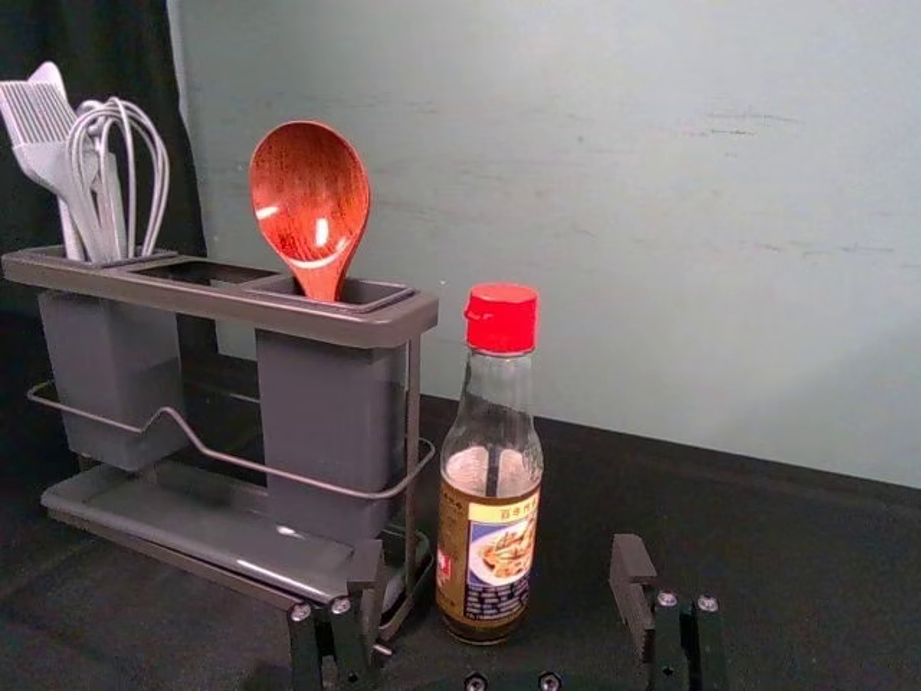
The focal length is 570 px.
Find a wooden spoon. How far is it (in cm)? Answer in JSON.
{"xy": [308, 179], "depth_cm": 27.6}
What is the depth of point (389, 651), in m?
0.272
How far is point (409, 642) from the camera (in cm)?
27.6
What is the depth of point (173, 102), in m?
0.857
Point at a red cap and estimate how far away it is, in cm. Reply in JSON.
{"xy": [500, 313], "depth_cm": 22.3}
